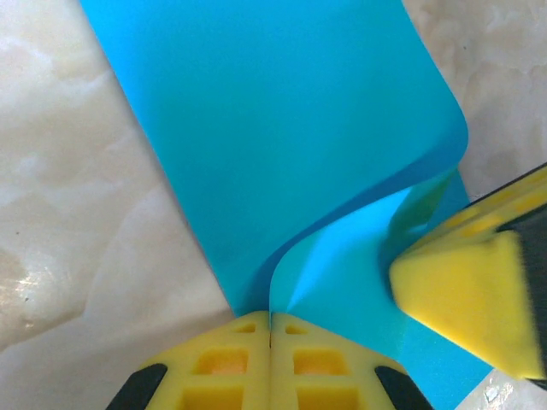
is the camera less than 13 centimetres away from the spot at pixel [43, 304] Yes
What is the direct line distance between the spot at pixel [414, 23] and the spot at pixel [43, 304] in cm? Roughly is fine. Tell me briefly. 14 centimetres
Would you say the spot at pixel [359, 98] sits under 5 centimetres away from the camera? No
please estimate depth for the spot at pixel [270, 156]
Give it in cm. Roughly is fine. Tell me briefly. About 9 centimetres from the camera.
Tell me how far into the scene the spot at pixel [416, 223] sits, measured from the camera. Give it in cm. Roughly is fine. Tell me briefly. I'd say 11 centimetres.
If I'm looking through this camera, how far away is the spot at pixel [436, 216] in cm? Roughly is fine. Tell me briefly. Around 12 centimetres.
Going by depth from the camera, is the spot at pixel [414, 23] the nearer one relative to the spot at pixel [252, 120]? No
